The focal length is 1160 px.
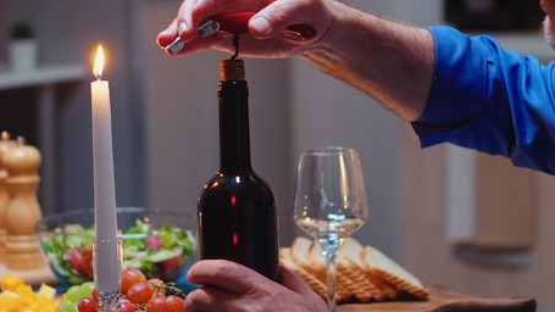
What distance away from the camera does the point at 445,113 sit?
1639 mm

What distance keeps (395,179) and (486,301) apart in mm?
1774

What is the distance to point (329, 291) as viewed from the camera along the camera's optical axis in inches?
57.2

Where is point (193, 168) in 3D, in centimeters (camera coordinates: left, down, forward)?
(28, 4, 386)

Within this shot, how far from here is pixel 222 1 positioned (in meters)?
1.38

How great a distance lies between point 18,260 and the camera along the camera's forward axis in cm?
183

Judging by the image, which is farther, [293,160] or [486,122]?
[293,160]

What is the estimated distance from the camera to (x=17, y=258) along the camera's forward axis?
5.99 feet

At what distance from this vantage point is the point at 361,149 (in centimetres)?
336

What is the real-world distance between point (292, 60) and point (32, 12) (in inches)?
39.3

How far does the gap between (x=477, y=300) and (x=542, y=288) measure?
5.63 ft

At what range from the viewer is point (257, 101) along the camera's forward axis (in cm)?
382

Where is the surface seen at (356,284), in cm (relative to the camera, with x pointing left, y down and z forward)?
(-11, 18, 159)

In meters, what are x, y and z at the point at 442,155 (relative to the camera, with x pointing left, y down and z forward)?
(-0.46, 0.00, 3.26)

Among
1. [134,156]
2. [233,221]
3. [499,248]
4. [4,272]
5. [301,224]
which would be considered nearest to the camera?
[233,221]

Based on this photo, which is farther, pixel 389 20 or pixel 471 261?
pixel 471 261

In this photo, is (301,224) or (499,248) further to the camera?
(499,248)

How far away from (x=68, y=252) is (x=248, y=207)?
558 mm

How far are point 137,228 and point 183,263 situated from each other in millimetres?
123

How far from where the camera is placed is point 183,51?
1.33 metres

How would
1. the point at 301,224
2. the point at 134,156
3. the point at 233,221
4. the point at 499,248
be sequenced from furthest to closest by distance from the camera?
the point at 134,156, the point at 499,248, the point at 301,224, the point at 233,221

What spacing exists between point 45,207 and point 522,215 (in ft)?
5.36

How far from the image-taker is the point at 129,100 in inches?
151
